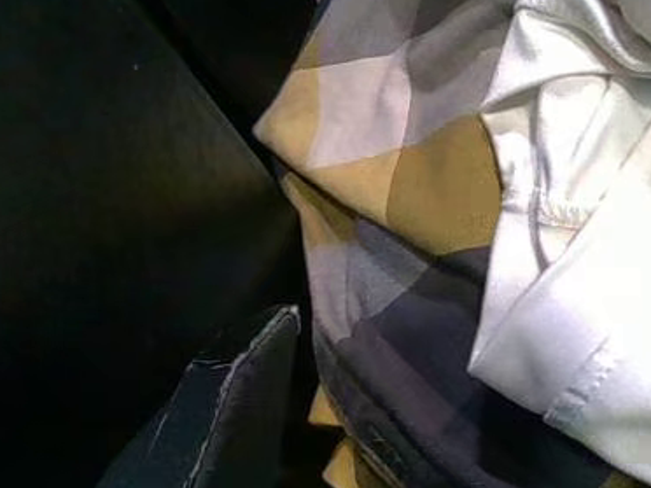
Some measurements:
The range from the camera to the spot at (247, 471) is 9 cm.
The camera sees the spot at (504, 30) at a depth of 16 cm.
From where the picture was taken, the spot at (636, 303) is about 12 cm away.
